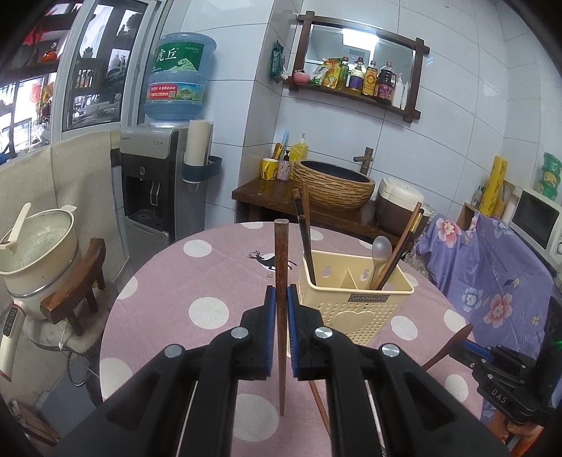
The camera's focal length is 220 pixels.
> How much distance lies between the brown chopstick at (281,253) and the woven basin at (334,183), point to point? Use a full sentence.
Going straight from the brown chopstick at (281,253) to the woven basin at (334,183) covers 741 millimeters.
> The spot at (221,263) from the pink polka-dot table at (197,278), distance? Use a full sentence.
The distance from the spot at (221,263) to the pink polka-dot table at (197,278) is 71 millimeters.
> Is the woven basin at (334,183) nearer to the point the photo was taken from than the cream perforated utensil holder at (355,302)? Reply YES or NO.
NO
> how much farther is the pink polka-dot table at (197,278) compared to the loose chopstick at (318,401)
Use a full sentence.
Seen from the camera, the pink polka-dot table at (197,278) lies further off than the loose chopstick at (318,401) by about 174 millimeters.
